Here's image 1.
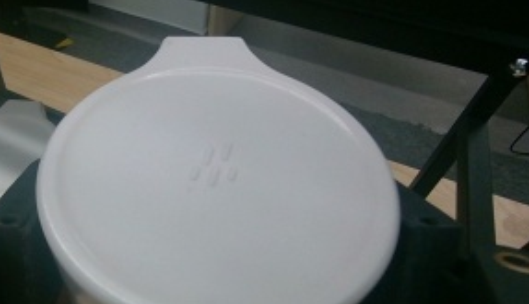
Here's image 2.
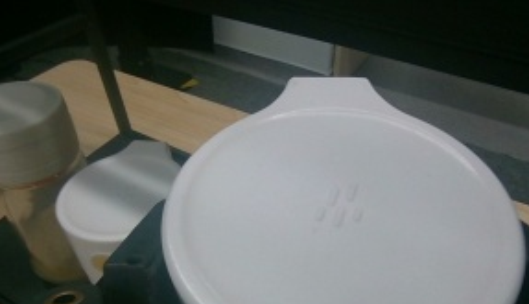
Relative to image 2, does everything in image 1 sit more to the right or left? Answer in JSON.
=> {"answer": "left"}
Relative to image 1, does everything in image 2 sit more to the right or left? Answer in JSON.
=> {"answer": "right"}
